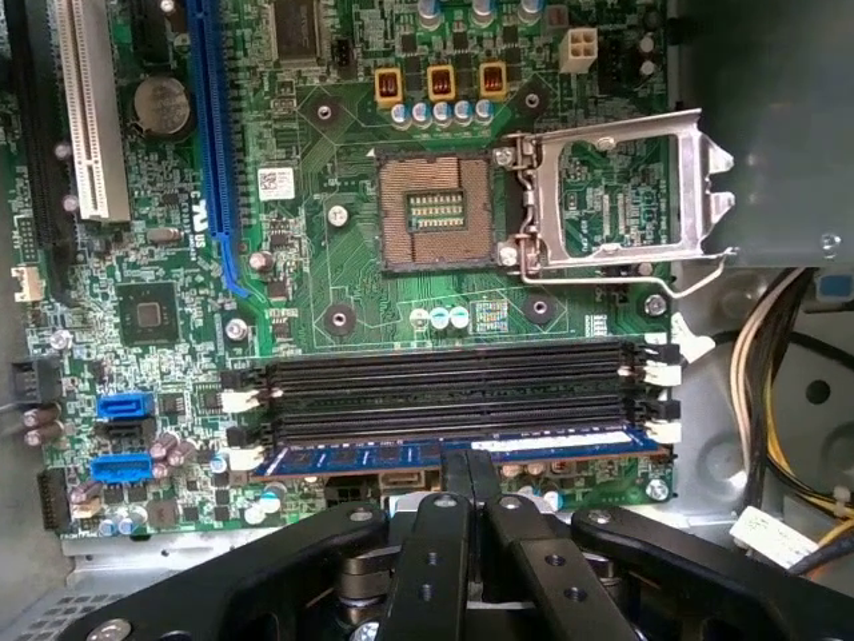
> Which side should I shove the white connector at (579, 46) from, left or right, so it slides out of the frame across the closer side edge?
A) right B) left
B
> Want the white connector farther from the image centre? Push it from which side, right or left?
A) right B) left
B
